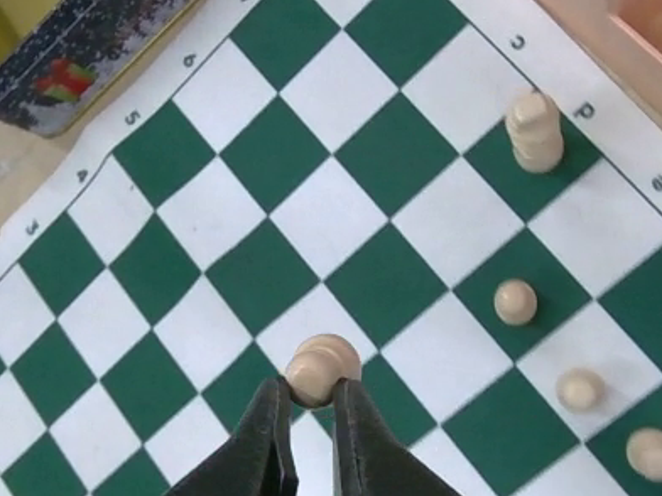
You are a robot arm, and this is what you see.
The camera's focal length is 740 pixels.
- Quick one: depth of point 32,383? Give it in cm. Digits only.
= 34.0
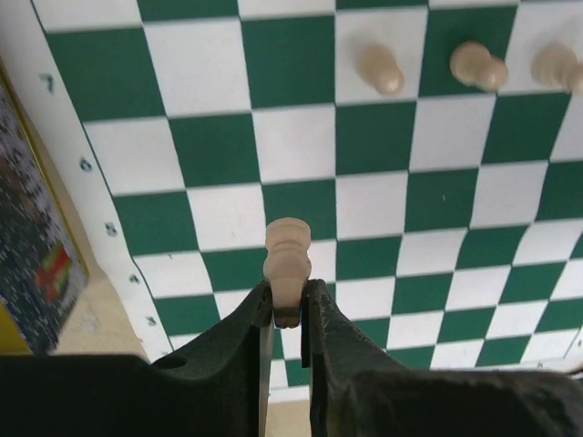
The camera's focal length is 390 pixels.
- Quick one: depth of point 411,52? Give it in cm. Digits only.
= 16.0
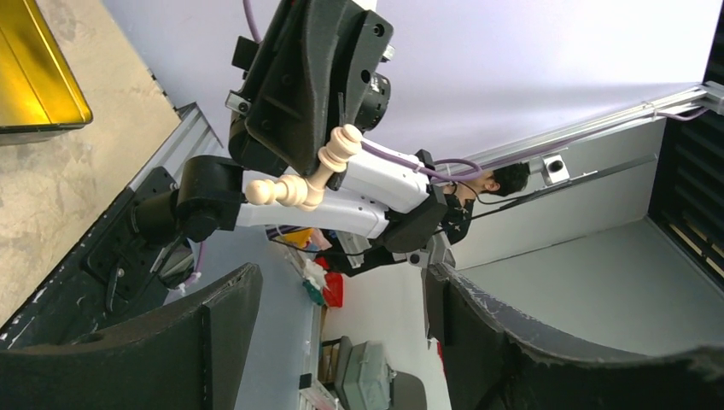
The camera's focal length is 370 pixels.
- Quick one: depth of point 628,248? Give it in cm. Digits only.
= 309.0
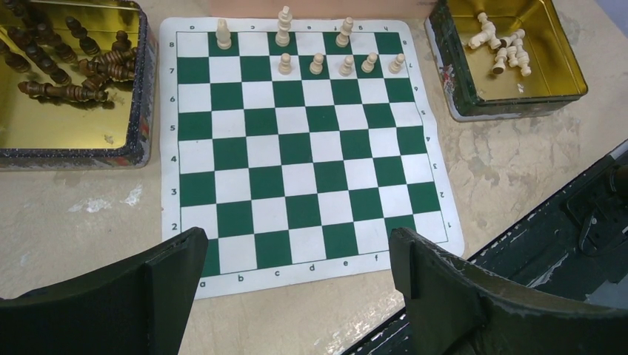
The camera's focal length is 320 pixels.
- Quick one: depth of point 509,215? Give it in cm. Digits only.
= 40.0
